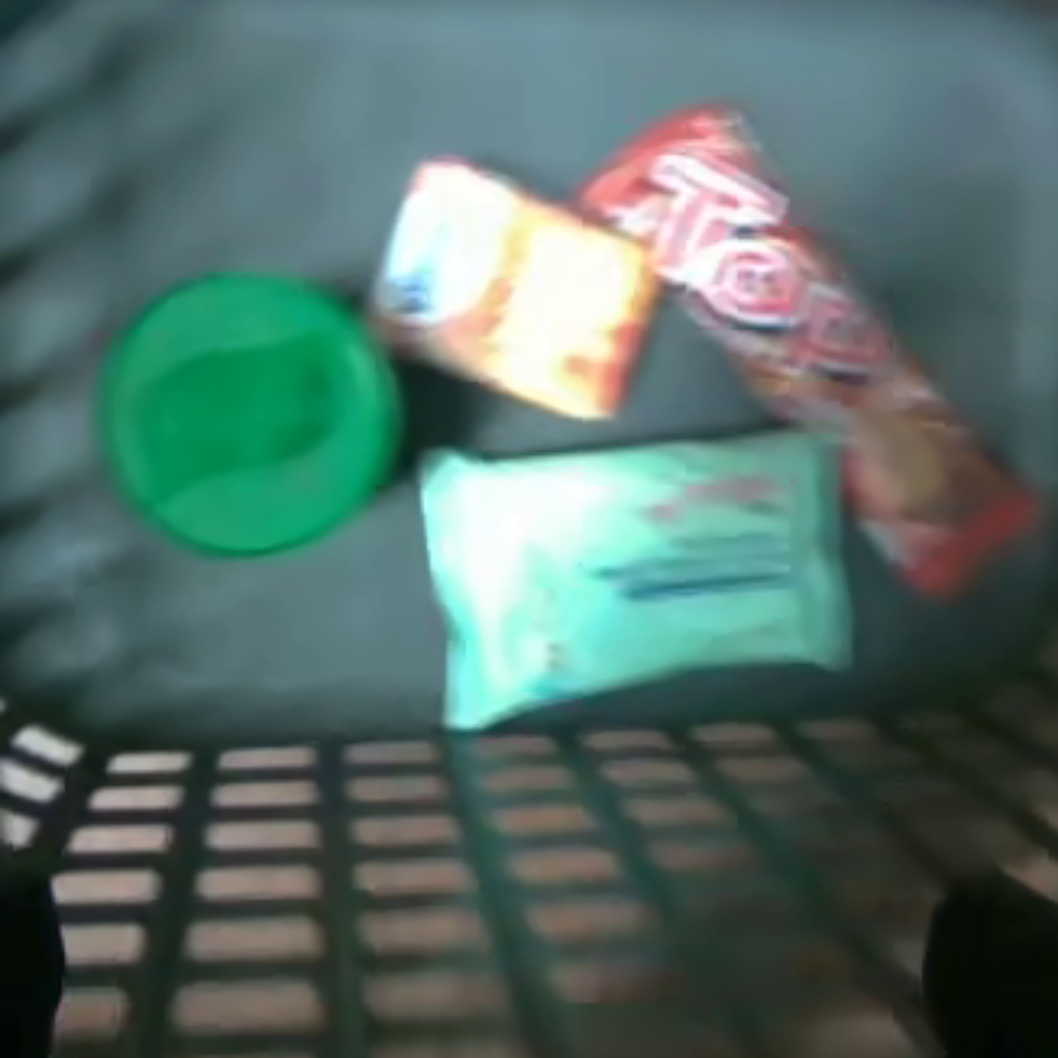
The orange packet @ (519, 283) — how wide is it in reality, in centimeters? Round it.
Around 6 cm

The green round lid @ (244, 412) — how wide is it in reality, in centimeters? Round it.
Around 7 cm

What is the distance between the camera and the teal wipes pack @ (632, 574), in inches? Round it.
Around 12 in

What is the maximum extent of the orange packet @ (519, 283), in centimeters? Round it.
Around 8 cm

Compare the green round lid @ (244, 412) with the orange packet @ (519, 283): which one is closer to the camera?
The green round lid

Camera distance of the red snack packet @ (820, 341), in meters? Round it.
Around 0.32 m

